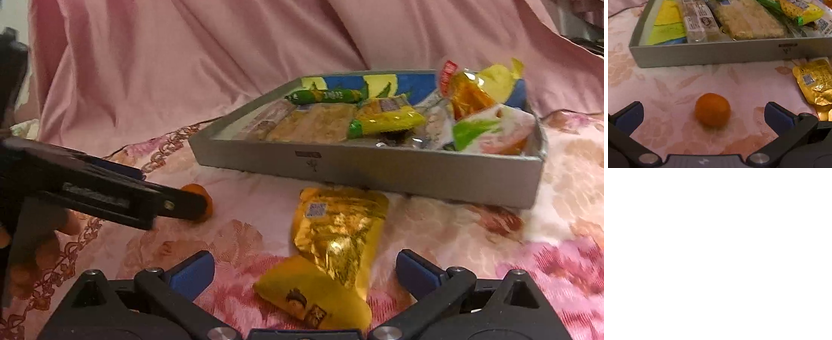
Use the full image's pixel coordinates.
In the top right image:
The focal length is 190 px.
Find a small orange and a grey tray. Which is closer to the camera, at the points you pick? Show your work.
Small orange: pixel (713, 113), depth ≈ 15.8 cm
Grey tray: pixel (754, 50), depth ≈ 20.5 cm
Comparison: 15.8 < 20.5
Closer to the camera: small orange
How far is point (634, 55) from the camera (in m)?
0.22
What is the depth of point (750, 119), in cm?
17.2
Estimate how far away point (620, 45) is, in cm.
26.1
